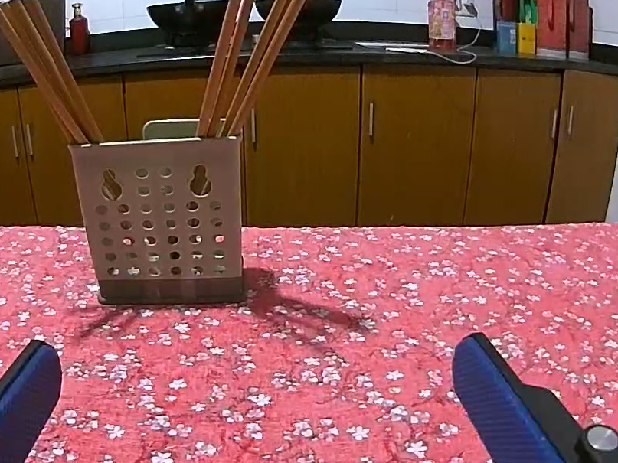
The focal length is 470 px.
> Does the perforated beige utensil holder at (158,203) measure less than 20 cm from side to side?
yes
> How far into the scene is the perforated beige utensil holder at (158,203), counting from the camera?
36.2 cm
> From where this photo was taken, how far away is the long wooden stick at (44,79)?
30.1 cm
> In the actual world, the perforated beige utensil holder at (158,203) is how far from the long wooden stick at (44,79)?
12.9 cm
